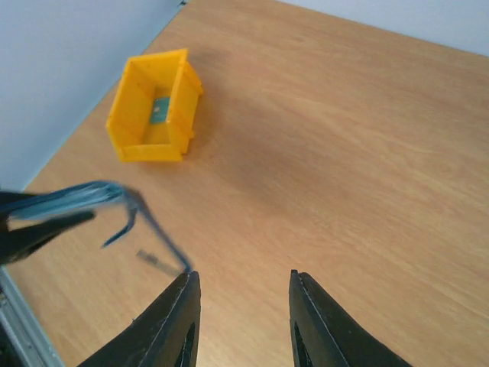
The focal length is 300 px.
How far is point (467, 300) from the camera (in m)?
0.316
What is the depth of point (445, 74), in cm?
41.6
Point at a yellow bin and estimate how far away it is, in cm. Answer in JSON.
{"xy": [150, 122], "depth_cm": 55.2}
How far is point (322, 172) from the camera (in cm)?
41.9
